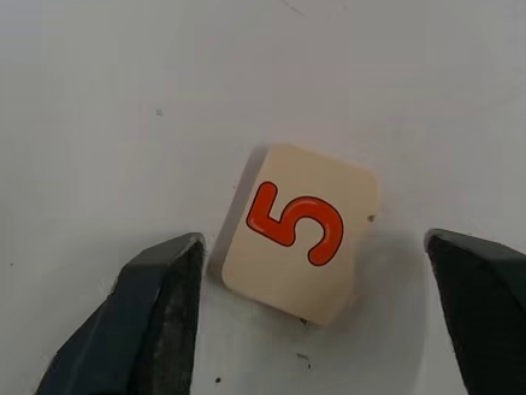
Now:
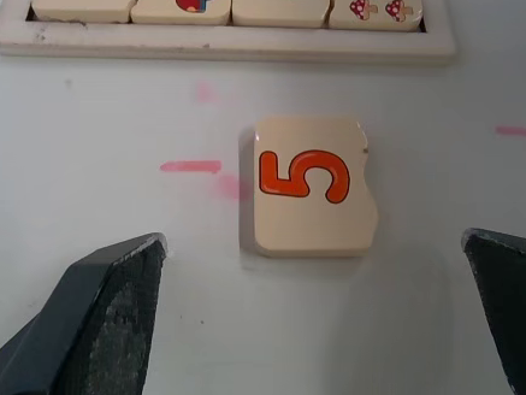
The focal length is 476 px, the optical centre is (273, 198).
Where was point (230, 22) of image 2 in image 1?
out of view
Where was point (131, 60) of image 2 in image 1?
out of view
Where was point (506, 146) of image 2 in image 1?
out of view
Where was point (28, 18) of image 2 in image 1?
out of view
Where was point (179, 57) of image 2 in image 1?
out of view
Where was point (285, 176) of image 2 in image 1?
moved
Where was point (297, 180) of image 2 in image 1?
moved
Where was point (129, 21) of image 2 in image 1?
out of view
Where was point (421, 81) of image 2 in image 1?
out of view
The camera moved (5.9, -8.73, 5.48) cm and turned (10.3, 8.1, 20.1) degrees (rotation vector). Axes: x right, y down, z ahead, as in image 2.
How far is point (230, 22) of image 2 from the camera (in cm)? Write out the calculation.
In image 1: out of view, so can't triangulate
Estimated depth ≈ 13.7 cm
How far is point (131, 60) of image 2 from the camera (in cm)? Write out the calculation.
In image 1: out of view, so can't triangulate
Estimated depth ≈ 12.8 cm
